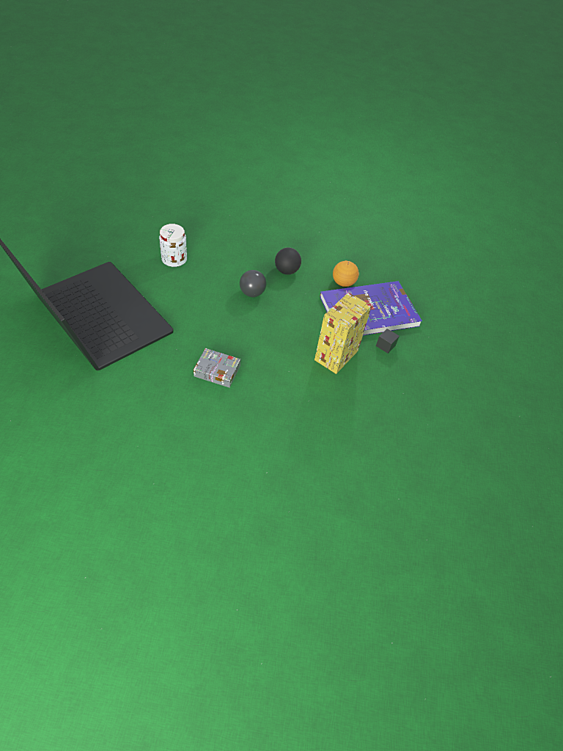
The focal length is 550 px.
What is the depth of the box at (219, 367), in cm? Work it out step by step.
Actual size ≈ 9.4 cm
Opposite edges: (198, 361), (236, 373)
Size in pixels = √((236 − 198)² + (373 − 361)²) = 40 px
Depth = focal length × actual size / size in pixels = 550 × 9.4 / 40 = 129.2 cm
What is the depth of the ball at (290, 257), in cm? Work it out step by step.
Actual size ≈ 7.1 cm
Opposite edges: (278, 270), (297, 251)
Size in pixels = √((297 − 278)² + (270 − 251)²) = 27 px
Depth = focal length × actual size / size in pixels = 550 × 7.1 / 27 = 144.6 cm
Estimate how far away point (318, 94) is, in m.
2.231
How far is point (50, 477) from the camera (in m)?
1.098
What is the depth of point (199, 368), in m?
1.268
